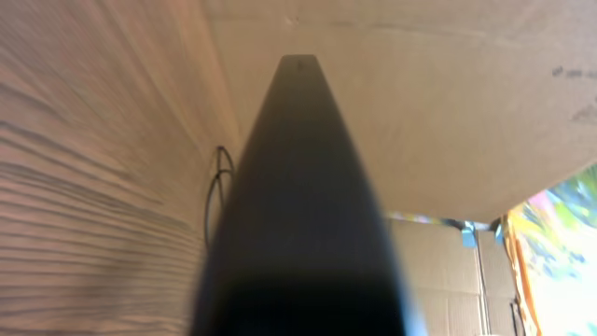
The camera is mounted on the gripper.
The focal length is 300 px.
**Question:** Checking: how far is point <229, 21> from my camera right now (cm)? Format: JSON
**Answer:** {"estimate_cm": 42.4}

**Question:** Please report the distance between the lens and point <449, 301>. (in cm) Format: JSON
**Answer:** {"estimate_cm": 96.0}

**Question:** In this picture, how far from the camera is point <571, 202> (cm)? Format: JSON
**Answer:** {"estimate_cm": 109.4}

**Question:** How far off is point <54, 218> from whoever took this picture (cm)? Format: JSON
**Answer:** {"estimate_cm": 20.0}

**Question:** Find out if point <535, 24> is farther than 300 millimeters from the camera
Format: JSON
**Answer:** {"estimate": true}

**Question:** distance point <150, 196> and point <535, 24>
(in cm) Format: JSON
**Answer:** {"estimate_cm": 52.0}

